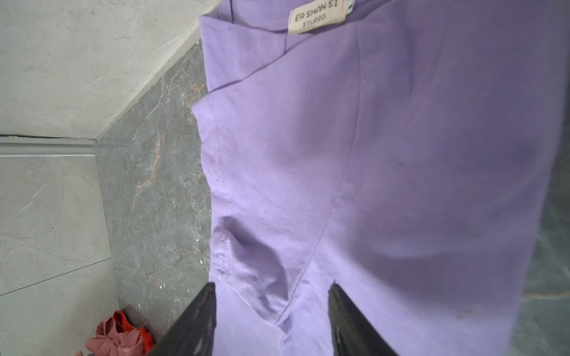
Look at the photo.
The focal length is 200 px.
How far does the neck label at (318, 17) lie from the point of view of this shot? -> 4.7 inches
Depth to the spot at (184, 76), please. -> 8.6 inches
So how far is the neck label at (318, 17) from the spot at (441, 30)? -> 2.5 inches
Let me know the depth of the spot at (110, 157). -> 15.8 inches
Looking at this photo, what's the depth of the spot at (156, 173)? -> 11.1 inches
Of the spot at (497, 52) and the spot at (315, 63), which one is farther from the camera? -> the spot at (315, 63)
What's the distance to the spot at (441, 30) from the camera position? -> 3.5 inches
Where along the depth axis is the spot at (362, 54), counting from the camera? -> 4.1 inches
